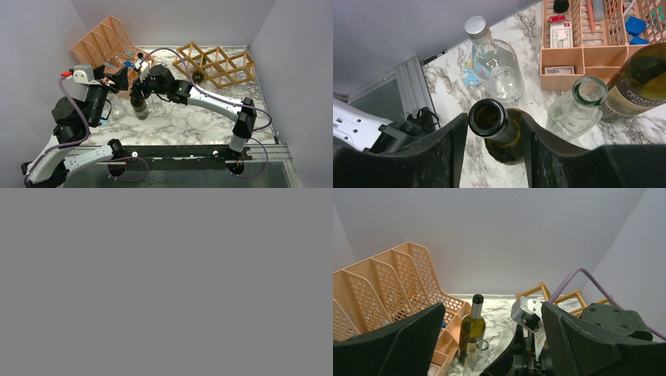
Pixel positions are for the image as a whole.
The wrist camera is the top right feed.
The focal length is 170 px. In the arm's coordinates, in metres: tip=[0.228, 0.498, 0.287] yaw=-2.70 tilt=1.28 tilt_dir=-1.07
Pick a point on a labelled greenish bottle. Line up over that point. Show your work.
Labelled greenish bottle: at (643, 82)
Spot straight below the gripper: (494, 116)
Gap right in the image ≈ 0.168 m
Gap up in the image ≈ 0.052 m
Image right, in the arm's axes = (cos(yaw), sin(yaw)) = (cos(-2.70), sin(-2.70)) = (-0.904, -0.427)
Image up, in the arm's axes = (-sin(yaw), cos(yaw)) = (0.427, -0.904)
Move = gap right · image right + gap up · image up = 0.168 · (-0.904, -0.427) + 0.052 · (0.427, -0.904) = (-0.130, -0.119) m
Goal = tip + move = (0.228, 0.498) + (-0.130, -0.119) = (0.098, 0.379) m
Distance to move = √((-0.130)² + (-0.119)²) = 0.176 m
Already lined up (within 0.02 m)? 0.176 ≥ 0.02, so no
